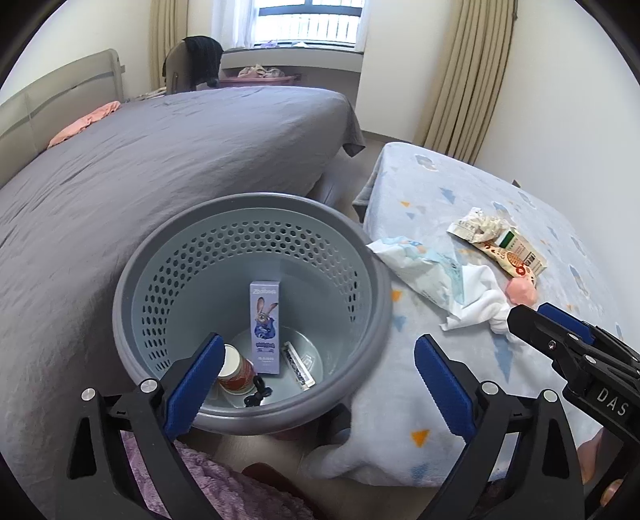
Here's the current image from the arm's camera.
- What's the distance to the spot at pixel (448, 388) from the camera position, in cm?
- 7.5 centimeters.
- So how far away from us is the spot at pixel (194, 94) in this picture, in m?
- 0.943 meters.
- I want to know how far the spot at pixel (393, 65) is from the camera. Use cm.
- 134.0 centimeters.
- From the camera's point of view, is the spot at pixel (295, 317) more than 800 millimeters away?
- No.
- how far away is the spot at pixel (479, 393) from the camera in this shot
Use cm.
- 6.3 centimeters.
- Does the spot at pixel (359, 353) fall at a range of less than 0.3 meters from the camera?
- Yes.
